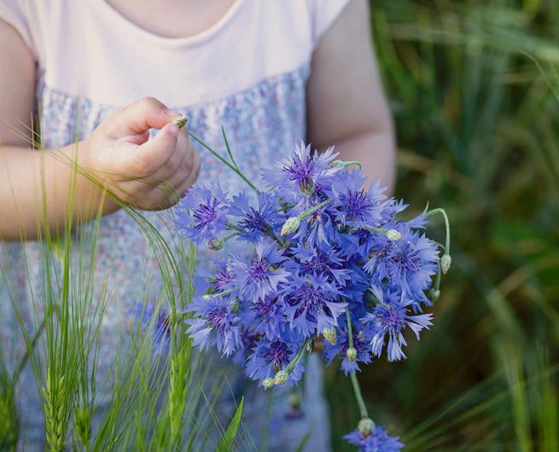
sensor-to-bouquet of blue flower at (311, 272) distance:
597 mm
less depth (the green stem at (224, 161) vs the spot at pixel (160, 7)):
The green stem at (224, 161)
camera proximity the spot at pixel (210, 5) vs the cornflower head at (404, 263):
The cornflower head at (404, 263)
